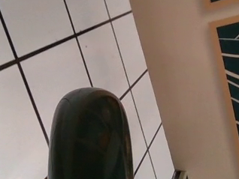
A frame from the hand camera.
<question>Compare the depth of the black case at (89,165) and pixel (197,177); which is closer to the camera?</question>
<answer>The black case at (89,165) is closer.</answer>
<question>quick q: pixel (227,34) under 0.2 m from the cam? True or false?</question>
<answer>false</answer>
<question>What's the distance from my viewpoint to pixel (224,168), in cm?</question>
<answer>About 60.5 cm.</answer>
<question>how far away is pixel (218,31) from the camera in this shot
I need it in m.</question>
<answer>About 0.521 m.</answer>
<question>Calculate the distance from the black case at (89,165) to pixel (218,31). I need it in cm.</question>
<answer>Roughly 50.0 cm in a straight line.</answer>
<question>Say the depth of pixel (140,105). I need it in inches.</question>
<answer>Around 18.2 in.</answer>
